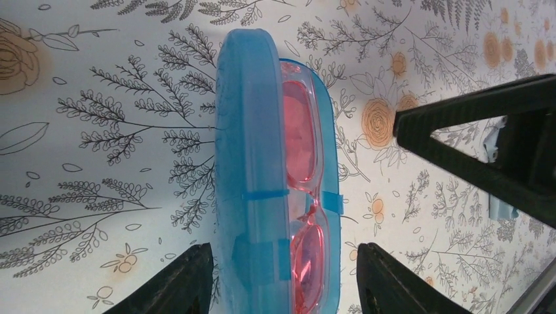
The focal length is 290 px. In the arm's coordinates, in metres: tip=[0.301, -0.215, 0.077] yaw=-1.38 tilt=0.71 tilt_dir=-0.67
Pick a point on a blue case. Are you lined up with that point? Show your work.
Blue case: pixel (252, 186)
Spot straight below the gripper: (284, 258)
Offset right in the image ≈ -0.012 m
Offset up in the image ≈ 0.025 m
Image right, in the arm's axes = (cos(yaw), sin(yaw)) = (cos(-1.38), sin(-1.38)) = (0.190, -0.982)
Image up, in the arm's axes = (-sin(yaw), cos(yaw)) = (0.982, 0.190)
Move = offset right · image right + offset up · image up = -0.012 · (0.190, -0.982) + 0.025 · (0.982, 0.190) = (0.022, 0.017) m
New position = tip + move = (0.301, -0.215) + (0.022, 0.017) = (0.323, -0.198) m
Distance to move = √(0.022² + 0.017²) = 0.028 m
Lined up (within 0.02 m)? 0.028 ≥ 0.02, so no
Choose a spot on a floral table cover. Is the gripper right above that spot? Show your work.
Floral table cover: pixel (109, 60)
Spot straight below the gripper: (284, 258)
Offset right in the image ≈ -0.050 m
Offset up in the image ≈ 0.079 m
Image right, in the arm's axes = (cos(yaw), sin(yaw)) = (cos(-1.38), sin(-1.38)) = (0.190, -0.982)
Image up, in the arm's axes = (-sin(yaw), cos(yaw)) = (0.982, 0.190)
Move = offset right · image right + offset up · image up = -0.050 · (0.190, -0.982) + 0.079 · (0.982, 0.190) = (0.068, 0.064) m
New position = tip + move = (0.301, -0.215) + (0.068, 0.064) = (0.369, -0.151) m
Distance to move = √(0.068² + 0.064²) = 0.093 m
Lined up (within 0.02 m)? 0.093 ≥ 0.02, so no
